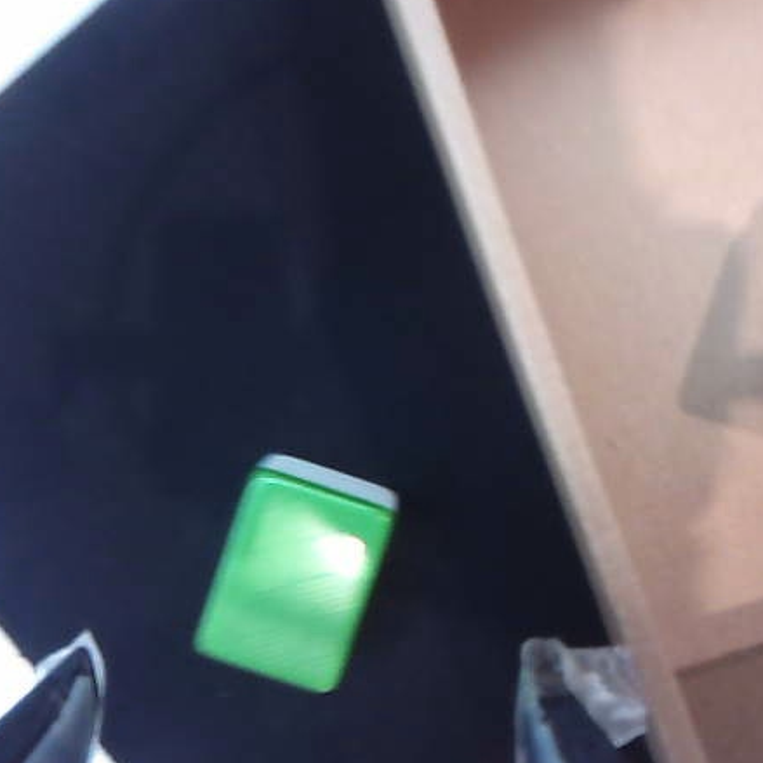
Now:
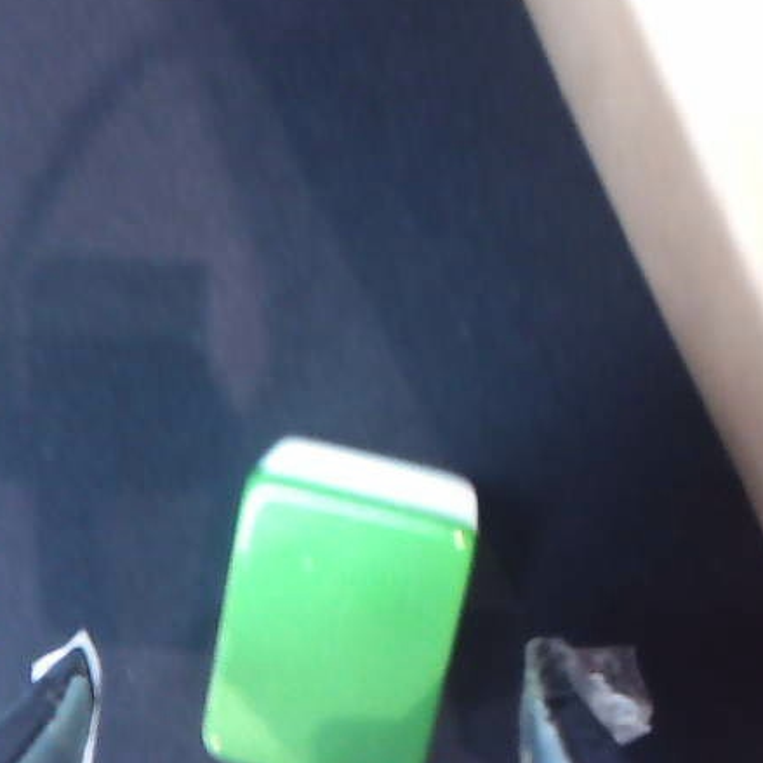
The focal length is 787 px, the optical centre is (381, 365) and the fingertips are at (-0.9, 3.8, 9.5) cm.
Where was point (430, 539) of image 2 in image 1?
[362, 514]
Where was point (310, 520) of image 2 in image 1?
[285, 495]
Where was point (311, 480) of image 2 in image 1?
[289, 474]
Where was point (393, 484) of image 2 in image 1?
[341, 481]
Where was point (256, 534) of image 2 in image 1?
[249, 501]
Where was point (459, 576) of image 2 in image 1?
[381, 538]
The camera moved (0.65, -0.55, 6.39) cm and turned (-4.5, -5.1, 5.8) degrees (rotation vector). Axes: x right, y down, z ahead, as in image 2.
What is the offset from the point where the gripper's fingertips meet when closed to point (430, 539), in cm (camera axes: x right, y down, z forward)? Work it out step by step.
Same point in image 1: (362, 514)
Lens distortion: small
Corrected for the turn = (362, 514) rotated by (4.5, 5.1, -5.8) degrees = (444, 449)
Parallax in y = 449 − 539 = -90 px
Pixels from centre = 449 − 365 = 84 px
Depth = (focal length × move down − pixels from centre × move ahead) / parallax = (787 × (-0.55) − 84 × 6.39) / (-90) = (-432.85 − 536.76) / (-90) = -969.61 / (-90) = 10.8 cm
Right of the camera = (x − centre x) × depth / focal length = (430 − 381) × 10.8 / 787 = 0.7 cm
Down from the camera = (y − centre y) × depth / focal length = (539 − 365) × 10.8 / 787 = 2.4 cm
Offset = (right, down, depth) − fingertips = (0.7, 2.4, 10.8) − (-0.9, 3.8, 9.5) = (1.6, -1.4, 1.3) cm
If I closed now, would that point be between the fingertips? no
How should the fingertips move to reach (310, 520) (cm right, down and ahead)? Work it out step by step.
Same point in image 1: (285, 495)
Lens distortion: small
Corrected for the turn = (285, 495) rotated by (4.5, 5.1, -5.8) degrees = (366, 437)
Parallax in y = 437 − 520 = -83 px
Pixels from centre = 437 − 365 = 72 px
Depth = (focal length × move down − pixels from centre × move ahead) / parallax = (787 × (-0.55) − 72 × 6.39) / (-83) = (-432.85 − 460.08) / (-83) = -892.93 / (-83) = 10.8 cm
Right of the camera = (x − centre x) × depth / focal length = (310 − 381) × 10.8 / 787 = -1.0 cm
Down from the camera = (y − centre y) × depth / focal length = (520 − 365) × 10.8 / 787 = 2.1 cm
Offset = (right, down, depth) − fingertips = (-1.0, 2.1, 10.8) − (-0.9, 3.8, 9.5) = (-0.1, -1.7, 1.3) cm
If I closed now, would that point be between the fingertips? no
